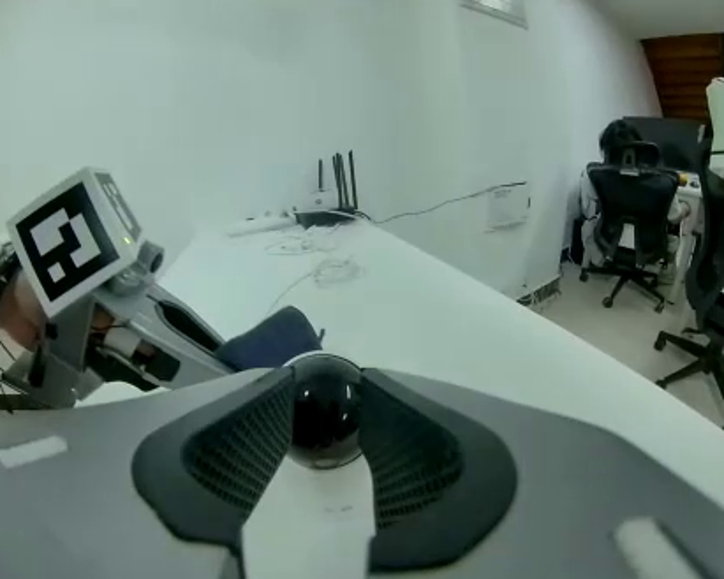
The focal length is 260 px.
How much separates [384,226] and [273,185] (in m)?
0.457

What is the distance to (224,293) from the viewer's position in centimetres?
46.5

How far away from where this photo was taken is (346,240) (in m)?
0.685

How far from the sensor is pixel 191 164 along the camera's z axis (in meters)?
0.764

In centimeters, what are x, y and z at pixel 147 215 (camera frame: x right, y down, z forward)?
(-79.0, -24.6, 77.1)

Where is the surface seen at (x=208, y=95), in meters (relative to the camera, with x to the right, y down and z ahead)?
(-0.532, -0.666, 0.683)

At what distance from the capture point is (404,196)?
3.268 ft

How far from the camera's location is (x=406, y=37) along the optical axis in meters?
0.789

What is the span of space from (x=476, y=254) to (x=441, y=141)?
1.750 ft

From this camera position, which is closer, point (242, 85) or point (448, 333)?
point (448, 333)

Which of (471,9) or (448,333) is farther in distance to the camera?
(471,9)

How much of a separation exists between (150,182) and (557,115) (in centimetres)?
197.8

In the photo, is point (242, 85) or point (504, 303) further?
point (242, 85)

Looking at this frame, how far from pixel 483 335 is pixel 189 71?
1134mm

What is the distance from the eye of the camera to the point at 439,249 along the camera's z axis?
111.0cm

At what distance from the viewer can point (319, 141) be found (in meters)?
0.913

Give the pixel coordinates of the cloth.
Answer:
(272, 337)

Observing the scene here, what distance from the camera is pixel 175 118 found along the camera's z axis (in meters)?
0.671
